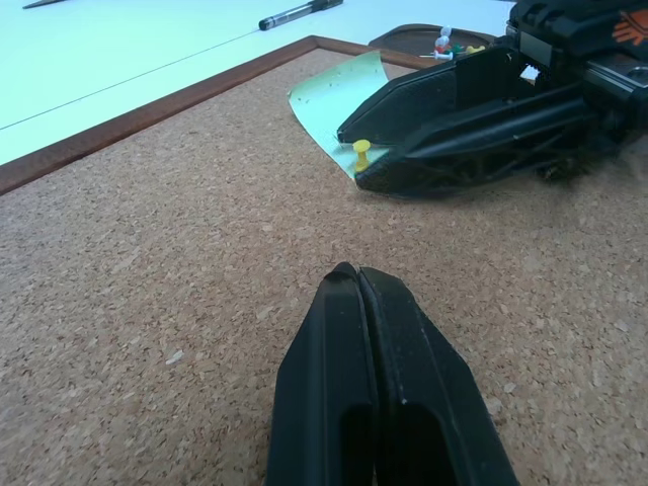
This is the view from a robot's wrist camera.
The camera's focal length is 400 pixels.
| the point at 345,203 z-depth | 0.144 meters. |
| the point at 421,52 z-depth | 0.280 meters. |
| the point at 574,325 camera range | 0.106 meters. |
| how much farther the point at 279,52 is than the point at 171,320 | 0.159 meters. |
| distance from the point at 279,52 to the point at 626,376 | 0.255 meters. |
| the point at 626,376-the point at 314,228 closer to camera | The point at 626,376. |
